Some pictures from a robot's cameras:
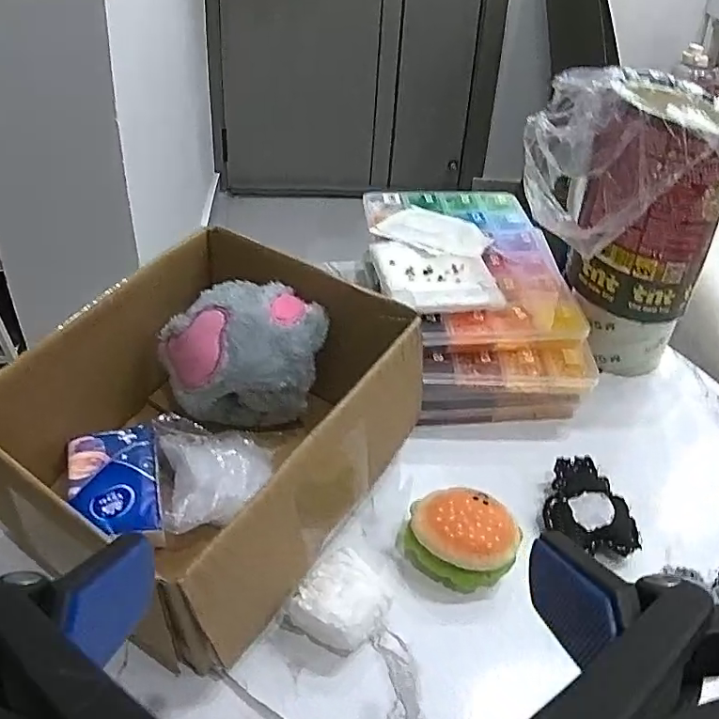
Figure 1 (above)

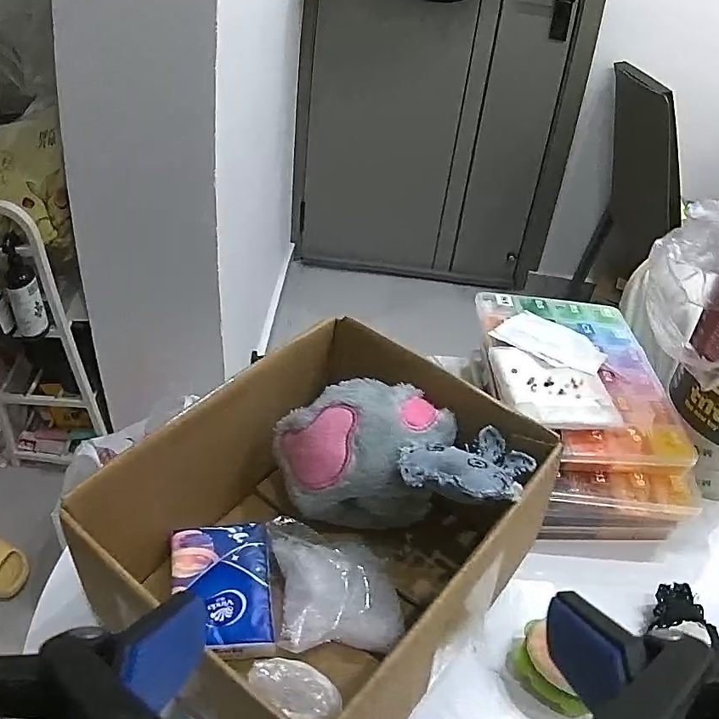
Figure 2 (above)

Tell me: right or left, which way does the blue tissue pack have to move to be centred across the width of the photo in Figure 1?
right
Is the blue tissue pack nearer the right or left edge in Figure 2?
left
